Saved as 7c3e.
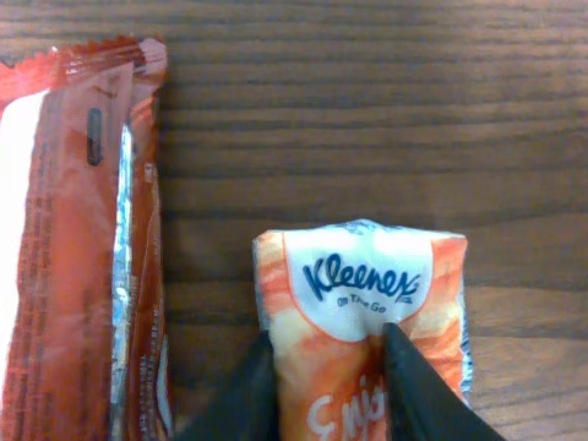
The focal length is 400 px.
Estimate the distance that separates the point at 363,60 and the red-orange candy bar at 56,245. About 9.7 cm
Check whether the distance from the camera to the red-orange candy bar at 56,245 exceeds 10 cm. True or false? False
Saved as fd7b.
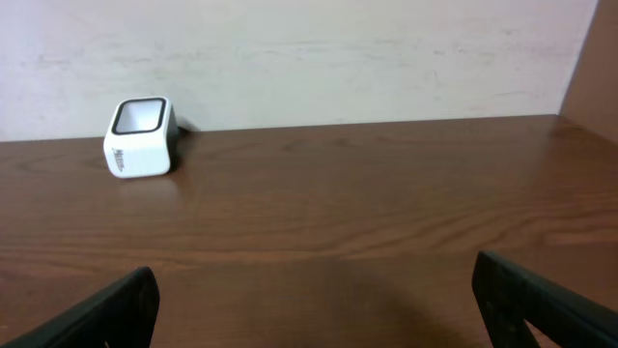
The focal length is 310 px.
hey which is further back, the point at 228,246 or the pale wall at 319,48 The pale wall at 319,48
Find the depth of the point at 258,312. About 27.0 cm
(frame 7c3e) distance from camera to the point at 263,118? About 11.9 cm
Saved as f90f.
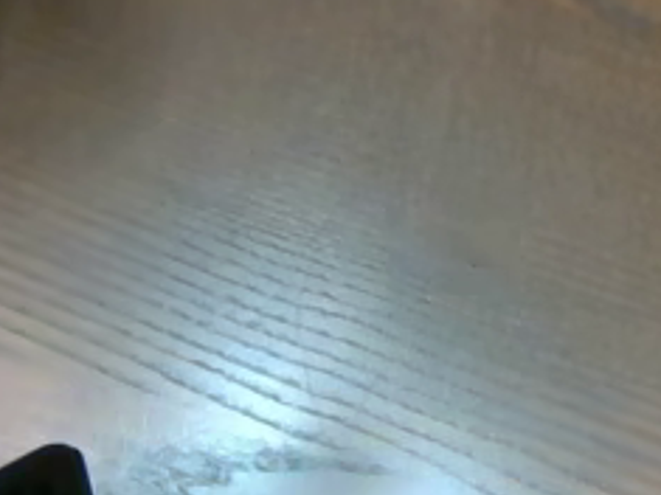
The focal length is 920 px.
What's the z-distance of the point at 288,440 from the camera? About 35.4 cm
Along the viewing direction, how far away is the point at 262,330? About 34.8 cm
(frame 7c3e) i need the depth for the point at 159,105 About 11.7 cm
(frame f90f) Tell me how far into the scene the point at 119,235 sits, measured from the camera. About 34.9 cm
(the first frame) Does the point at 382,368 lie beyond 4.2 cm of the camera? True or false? True
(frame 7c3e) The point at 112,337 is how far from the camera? About 8.0 cm
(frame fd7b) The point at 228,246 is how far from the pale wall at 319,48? About 37.1 cm
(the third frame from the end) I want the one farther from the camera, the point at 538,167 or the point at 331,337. The point at 538,167
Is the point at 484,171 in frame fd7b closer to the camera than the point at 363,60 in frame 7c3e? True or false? False
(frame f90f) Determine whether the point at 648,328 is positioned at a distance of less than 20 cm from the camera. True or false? False
